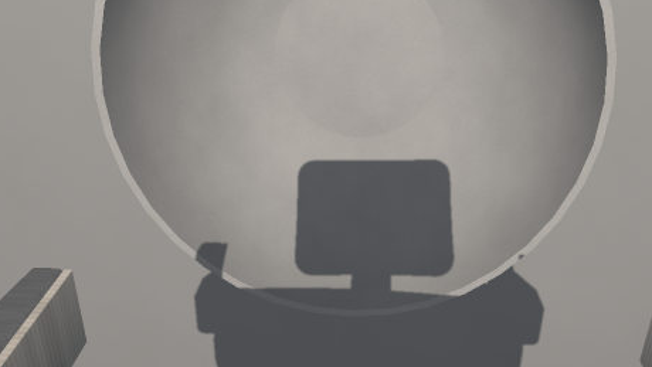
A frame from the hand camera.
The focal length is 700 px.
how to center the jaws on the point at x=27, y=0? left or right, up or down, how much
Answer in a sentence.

Move 14.9 cm left and 2.0 cm up.

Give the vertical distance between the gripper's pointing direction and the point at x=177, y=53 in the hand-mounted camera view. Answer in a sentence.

Jog 0.5 cm up.

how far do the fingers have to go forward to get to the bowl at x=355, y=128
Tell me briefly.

Around 19.5 cm forward.

